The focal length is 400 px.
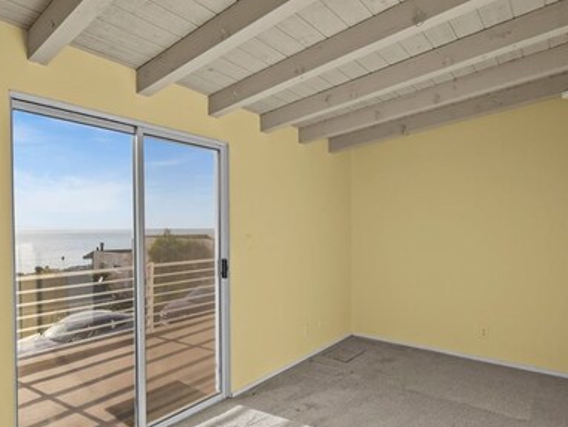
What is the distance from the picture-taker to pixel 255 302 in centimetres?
346

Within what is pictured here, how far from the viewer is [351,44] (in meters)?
2.28

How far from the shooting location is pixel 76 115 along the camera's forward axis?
211 centimetres

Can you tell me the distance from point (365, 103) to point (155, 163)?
197 centimetres

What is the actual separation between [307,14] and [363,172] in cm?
308

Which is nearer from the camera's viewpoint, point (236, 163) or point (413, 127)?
point (236, 163)

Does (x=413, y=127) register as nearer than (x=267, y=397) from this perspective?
No

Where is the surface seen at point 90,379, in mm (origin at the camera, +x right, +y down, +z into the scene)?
(-1245, 1065, 2374)

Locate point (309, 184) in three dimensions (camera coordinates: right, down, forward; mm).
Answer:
(233, -306, 4264)

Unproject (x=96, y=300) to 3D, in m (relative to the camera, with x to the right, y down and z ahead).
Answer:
(-1.14, 0.53, 2.25)

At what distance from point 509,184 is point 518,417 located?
2121 millimetres

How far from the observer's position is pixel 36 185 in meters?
1.97

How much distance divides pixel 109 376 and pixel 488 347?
144 inches

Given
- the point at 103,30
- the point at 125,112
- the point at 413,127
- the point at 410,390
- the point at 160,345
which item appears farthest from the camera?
the point at 413,127

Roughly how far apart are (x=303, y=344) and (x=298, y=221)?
1.25 metres

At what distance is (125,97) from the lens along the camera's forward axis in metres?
2.35

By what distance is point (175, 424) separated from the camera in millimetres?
2648

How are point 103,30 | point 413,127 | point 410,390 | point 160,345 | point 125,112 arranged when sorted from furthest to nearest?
point 413,127, point 410,390, point 160,345, point 125,112, point 103,30

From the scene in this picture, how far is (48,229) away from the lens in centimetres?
201

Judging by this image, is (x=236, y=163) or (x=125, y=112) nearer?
(x=125, y=112)

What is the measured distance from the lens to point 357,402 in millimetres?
3177

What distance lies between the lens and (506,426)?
295 centimetres

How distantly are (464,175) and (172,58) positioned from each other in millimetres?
3357
